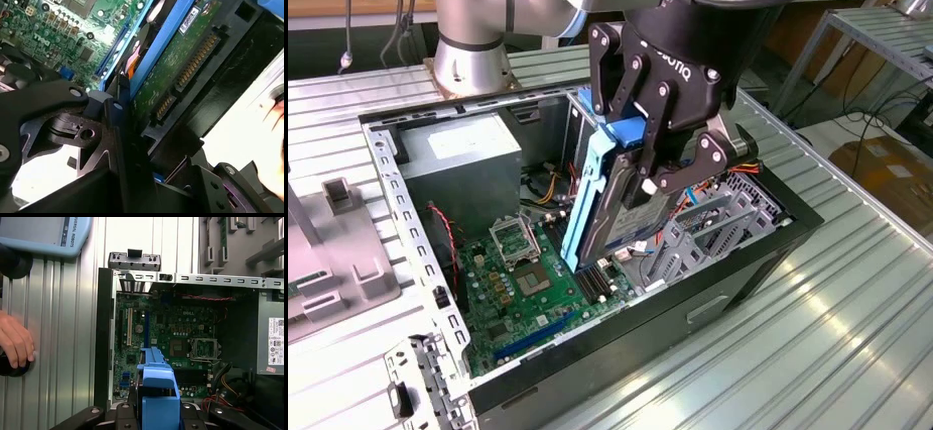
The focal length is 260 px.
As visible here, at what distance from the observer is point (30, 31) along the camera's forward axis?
1.281ft

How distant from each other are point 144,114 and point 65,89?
0.125 feet

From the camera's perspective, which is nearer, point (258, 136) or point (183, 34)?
point (183, 34)

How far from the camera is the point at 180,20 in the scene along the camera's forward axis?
0.130 m

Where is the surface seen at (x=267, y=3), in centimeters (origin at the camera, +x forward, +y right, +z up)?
(8.7, 4.0, 3.3)

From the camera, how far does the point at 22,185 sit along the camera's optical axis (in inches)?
22.09

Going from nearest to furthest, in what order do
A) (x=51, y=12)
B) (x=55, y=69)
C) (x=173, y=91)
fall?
(x=173, y=91)
(x=51, y=12)
(x=55, y=69)

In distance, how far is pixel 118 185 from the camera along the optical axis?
0.244 feet

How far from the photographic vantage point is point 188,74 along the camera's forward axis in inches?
4.29

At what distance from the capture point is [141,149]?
9.5 centimetres

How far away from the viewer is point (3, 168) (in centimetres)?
6.1

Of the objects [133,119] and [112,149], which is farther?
[133,119]

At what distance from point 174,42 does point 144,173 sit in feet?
0.234

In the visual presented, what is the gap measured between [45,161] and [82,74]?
22.3 centimetres

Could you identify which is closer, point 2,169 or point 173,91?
point 2,169

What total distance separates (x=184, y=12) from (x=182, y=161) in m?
0.072

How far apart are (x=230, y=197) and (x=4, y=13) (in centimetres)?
40.1

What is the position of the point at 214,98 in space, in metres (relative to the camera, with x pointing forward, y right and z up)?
(0.109, 0.030, 0.003)

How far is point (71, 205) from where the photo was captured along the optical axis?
0.066m

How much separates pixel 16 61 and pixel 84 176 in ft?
1.015

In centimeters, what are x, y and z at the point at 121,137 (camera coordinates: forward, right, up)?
(9.5, -0.8, -1.2)

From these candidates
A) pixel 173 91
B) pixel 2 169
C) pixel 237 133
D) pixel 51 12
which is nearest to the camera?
pixel 2 169

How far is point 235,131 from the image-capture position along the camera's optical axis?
0.492 meters
